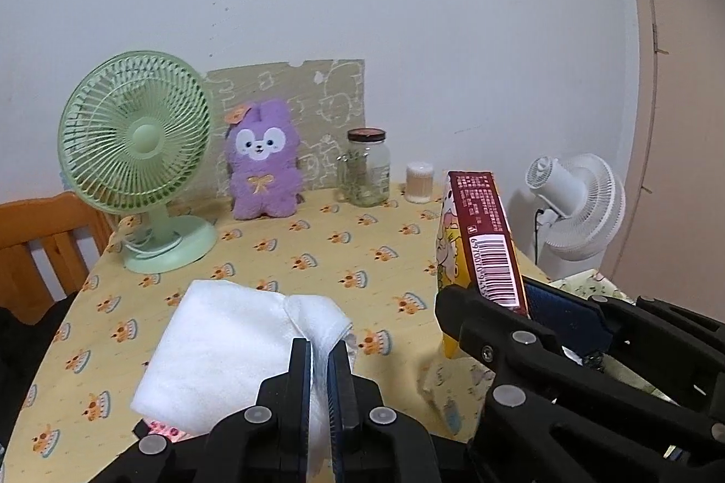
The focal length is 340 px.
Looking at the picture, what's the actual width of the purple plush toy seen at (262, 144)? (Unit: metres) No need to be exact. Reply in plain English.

The purple plush toy seen at (262, 144) is approximately 0.12 metres in width.

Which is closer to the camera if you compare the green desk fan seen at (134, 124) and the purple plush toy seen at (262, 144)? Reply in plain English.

In the depth comparison of the green desk fan seen at (134, 124) and the purple plush toy seen at (262, 144), the closer one is the green desk fan.

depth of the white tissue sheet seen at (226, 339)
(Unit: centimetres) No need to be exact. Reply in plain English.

The z-distance from the camera to the white tissue sheet seen at (226, 339) is 13 centimetres.

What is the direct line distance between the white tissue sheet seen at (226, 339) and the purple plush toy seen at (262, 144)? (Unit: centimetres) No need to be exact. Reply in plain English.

In the real scene, the white tissue sheet seen at (226, 339) and the purple plush toy seen at (262, 144) are separated by 51 centimetres, point to point.

